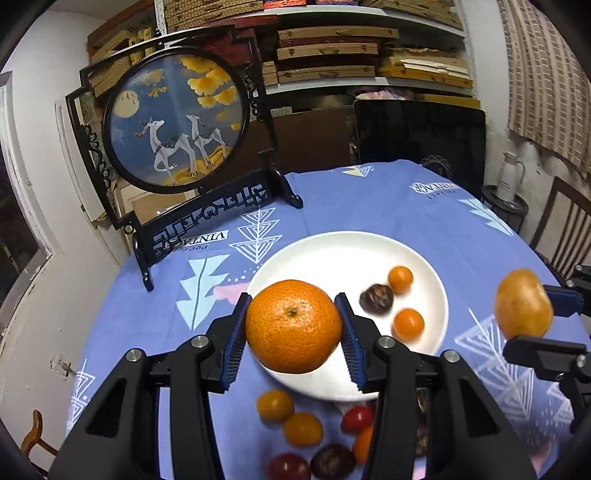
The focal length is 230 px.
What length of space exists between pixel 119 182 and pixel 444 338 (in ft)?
5.306

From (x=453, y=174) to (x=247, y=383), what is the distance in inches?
59.07

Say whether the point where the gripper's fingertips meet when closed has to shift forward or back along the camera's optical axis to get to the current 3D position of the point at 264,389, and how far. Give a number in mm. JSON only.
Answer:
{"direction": "forward", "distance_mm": 83}

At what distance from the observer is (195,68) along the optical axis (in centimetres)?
31.5

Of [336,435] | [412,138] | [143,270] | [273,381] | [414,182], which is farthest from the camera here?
[412,138]

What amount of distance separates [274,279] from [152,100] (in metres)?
0.395

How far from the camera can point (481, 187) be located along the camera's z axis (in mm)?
1160

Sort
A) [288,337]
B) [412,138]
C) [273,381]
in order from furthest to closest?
[412,138]
[273,381]
[288,337]

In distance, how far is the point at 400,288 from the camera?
0.266 m

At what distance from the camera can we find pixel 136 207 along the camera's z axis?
1.155 meters

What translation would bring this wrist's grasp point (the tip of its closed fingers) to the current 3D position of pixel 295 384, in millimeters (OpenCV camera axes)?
(3, 99, 54)

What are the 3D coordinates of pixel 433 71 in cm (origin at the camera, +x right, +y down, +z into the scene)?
(80.5, -97.7, 82.2)

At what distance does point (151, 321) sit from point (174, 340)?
0.071 meters

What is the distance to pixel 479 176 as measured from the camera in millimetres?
1137

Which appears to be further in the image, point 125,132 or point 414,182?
point 414,182

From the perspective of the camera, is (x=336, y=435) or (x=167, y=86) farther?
(x=167, y=86)

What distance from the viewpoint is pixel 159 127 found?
335 millimetres

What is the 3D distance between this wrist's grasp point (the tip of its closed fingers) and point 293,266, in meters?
0.212

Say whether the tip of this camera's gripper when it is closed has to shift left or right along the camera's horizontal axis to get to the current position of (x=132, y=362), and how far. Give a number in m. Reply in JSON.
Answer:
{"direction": "left", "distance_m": 0.056}

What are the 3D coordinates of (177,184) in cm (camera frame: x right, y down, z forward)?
(-23.1, -11.8, 40.6)

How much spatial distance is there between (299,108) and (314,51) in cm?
34.6

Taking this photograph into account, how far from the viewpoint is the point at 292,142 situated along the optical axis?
1.120 m

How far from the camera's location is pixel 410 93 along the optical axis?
3.392ft

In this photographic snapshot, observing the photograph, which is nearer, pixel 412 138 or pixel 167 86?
pixel 167 86

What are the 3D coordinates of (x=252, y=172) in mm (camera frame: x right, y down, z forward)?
(-92, -160, 501)

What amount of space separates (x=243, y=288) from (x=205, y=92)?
38.0 cm

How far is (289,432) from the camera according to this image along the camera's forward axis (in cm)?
15.0
